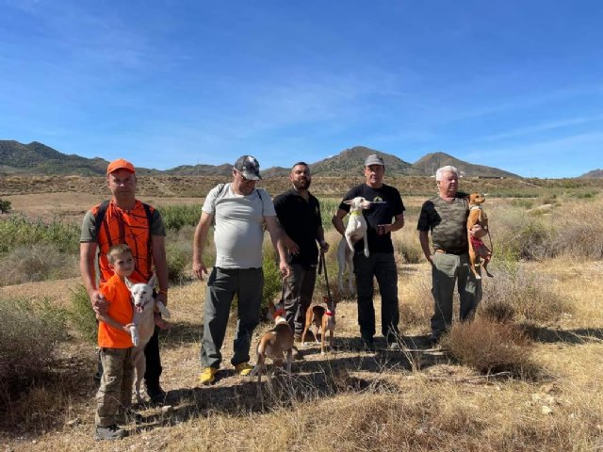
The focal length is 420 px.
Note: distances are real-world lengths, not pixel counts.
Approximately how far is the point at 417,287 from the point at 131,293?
204 inches

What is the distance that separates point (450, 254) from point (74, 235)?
1366cm

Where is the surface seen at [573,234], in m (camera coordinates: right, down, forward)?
(6.76, 0.20, 10.52)

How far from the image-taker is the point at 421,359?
16.1 ft

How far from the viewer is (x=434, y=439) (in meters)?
3.02

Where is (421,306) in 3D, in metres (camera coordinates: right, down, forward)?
(1.86, 1.25, 6.55)

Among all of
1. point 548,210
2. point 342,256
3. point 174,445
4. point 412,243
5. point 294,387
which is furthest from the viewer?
point 548,210

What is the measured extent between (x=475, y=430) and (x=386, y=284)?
7.02 ft

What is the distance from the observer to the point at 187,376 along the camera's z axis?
15.1ft

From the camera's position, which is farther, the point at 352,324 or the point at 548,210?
the point at 548,210

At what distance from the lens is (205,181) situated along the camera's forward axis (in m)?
79.9

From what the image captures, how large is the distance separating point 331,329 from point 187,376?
66.9 inches

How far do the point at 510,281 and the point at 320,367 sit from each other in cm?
347

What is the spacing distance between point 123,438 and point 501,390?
335 centimetres

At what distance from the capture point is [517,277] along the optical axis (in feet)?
21.3

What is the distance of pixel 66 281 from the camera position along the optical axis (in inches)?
373

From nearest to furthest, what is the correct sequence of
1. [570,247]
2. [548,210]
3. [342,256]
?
[342,256] → [570,247] → [548,210]

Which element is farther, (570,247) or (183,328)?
(570,247)

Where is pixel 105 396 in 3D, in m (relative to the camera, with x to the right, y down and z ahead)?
(-1.52, 1.32, 3.26)

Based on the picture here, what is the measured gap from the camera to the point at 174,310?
7410 millimetres

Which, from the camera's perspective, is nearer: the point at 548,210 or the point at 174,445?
the point at 174,445

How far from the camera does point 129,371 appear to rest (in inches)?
139

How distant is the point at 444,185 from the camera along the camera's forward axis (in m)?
4.93
